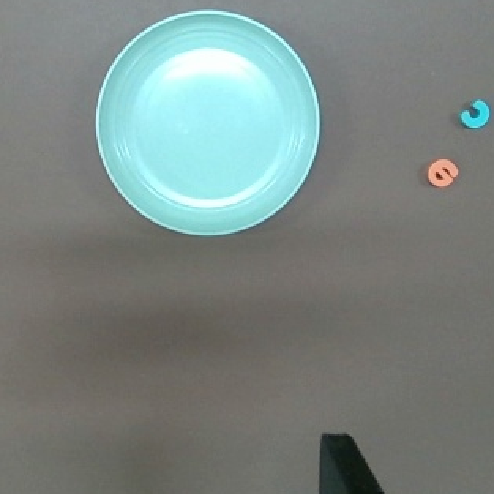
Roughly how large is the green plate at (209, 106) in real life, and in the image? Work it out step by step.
Actual size ≈ 19.6 cm
Edge pixels: (208, 11), (208, 234)
Size in pixels = 234 − 11 = 223 px
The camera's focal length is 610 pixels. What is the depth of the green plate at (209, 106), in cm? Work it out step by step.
Depth = focal length × actual size ÷ size in pixels = 610 × 19.6 ÷ 223 = 53.6 cm
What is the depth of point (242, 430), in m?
0.62
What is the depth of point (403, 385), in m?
0.61
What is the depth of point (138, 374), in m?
0.62
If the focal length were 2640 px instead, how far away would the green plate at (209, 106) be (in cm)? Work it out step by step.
Depth = focal length × actual size ÷ size in pixels = 2640 × 19.6 ÷ 223 = 232.0 cm
